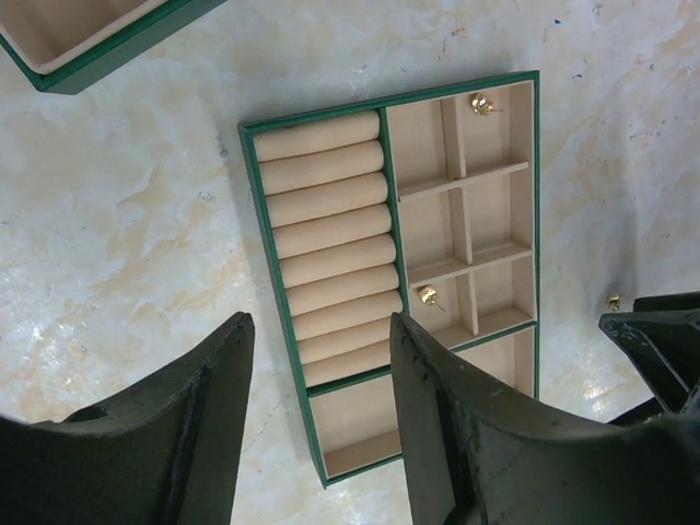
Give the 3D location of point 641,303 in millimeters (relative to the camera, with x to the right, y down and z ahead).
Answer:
(201, 28, 338)

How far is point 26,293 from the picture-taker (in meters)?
0.219

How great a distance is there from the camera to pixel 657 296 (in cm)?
33.4

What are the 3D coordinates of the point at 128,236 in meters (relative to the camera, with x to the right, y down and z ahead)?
(-0.110, -0.013, 0.227)

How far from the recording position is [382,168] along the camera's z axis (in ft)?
0.789

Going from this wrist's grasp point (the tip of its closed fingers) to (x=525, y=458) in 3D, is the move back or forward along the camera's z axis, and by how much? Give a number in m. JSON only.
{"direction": "back", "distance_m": 0.096}

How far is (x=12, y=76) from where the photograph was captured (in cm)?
19.1

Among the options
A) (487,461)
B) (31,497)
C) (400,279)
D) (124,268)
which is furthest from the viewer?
(400,279)

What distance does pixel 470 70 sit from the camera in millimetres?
260

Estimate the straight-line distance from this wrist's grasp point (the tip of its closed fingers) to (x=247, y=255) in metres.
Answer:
0.113

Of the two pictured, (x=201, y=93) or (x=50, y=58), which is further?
(x=201, y=93)

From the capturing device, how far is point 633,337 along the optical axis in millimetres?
314

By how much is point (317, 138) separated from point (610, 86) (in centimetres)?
19.1

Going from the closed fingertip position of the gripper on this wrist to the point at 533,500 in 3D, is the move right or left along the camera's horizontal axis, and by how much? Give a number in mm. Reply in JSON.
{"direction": "right", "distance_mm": 31}

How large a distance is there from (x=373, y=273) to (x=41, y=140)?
0.563 feet

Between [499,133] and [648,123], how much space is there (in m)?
0.113

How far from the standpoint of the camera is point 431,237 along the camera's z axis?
27.9 centimetres

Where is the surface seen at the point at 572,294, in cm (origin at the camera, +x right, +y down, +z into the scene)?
(15.3, 2.2, 33.6)

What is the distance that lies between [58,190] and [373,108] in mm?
153

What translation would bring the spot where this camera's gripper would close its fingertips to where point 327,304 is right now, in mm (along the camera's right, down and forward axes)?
(-3, 3, 103)

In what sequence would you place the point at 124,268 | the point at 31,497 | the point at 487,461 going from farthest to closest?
the point at 124,268, the point at 487,461, the point at 31,497

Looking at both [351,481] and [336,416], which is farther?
[351,481]

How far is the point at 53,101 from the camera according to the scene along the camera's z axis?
0.654 ft

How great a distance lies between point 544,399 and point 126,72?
0.345 m

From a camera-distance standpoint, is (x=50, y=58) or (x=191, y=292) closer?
(x=50, y=58)

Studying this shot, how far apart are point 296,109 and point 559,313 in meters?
0.229

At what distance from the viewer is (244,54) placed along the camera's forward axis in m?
0.220
